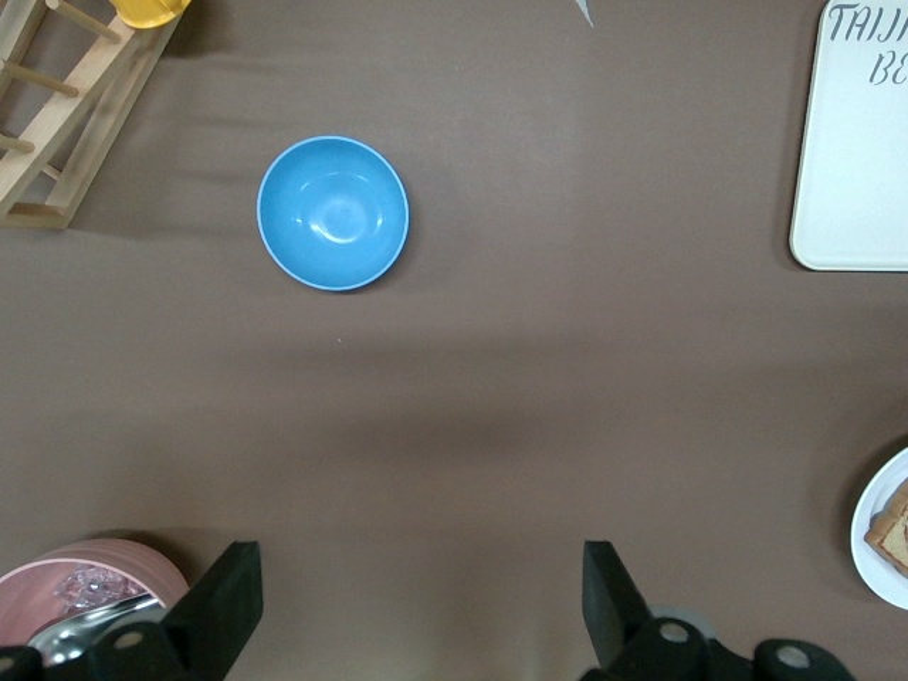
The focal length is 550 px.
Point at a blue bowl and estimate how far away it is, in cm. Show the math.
Location: (332, 199)
Opposite edges: (332, 136), (332, 290)
Size in the image = 290 - 136 = 154 px
Actual size: about 13.5 cm
Distance = focal length * actual size / size in the image = 550 * 13.5 / 154 = 48.2 cm
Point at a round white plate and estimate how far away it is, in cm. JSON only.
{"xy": [887, 582], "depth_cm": 61.0}
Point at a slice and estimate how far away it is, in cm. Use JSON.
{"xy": [887, 535], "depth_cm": 59.2}
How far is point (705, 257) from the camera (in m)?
0.558
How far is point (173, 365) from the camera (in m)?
0.563
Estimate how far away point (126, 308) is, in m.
0.549
